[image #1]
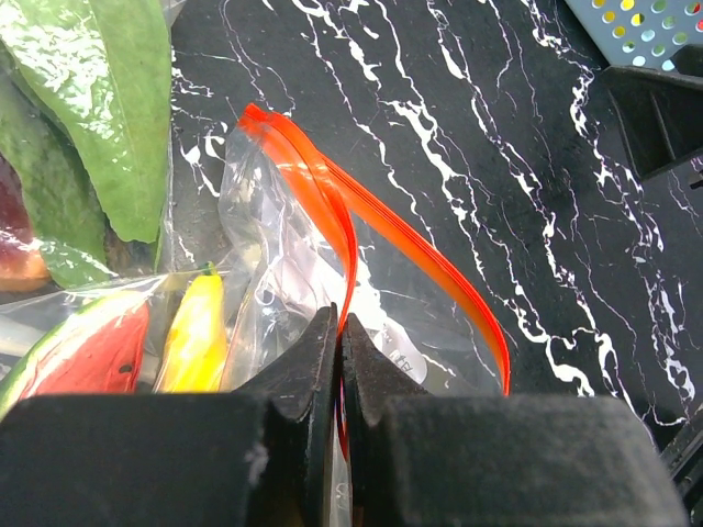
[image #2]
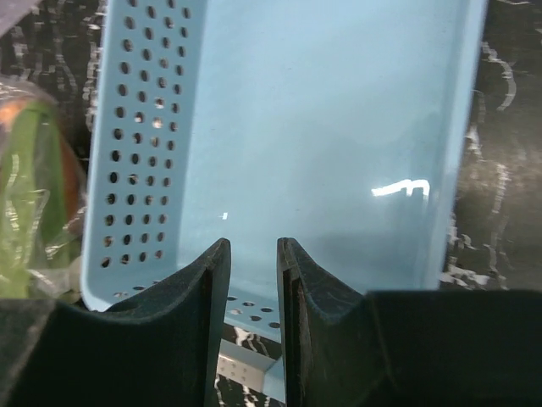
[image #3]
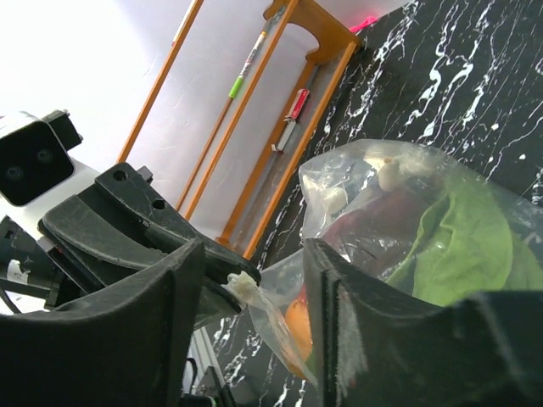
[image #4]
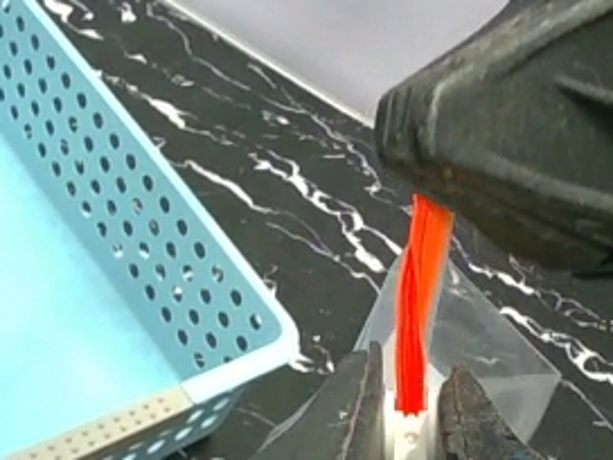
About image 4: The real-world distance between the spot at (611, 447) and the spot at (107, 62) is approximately sixteen inches.
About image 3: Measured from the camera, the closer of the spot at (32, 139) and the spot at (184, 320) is the spot at (184, 320).
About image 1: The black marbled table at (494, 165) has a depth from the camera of twelve inches.
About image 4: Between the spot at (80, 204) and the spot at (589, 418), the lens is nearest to the spot at (80, 204).
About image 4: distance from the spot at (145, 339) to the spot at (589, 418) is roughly eleven inches
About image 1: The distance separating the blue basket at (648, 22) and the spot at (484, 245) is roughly nine inches.
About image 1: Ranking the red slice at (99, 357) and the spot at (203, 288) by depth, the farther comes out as the spot at (203, 288).
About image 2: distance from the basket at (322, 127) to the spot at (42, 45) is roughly fifteen inches
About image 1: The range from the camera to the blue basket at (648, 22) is thirteen inches.
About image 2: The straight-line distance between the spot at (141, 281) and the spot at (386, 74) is nine inches.
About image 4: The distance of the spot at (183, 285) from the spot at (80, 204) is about three inches.
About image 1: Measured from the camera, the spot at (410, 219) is eleven inches away.
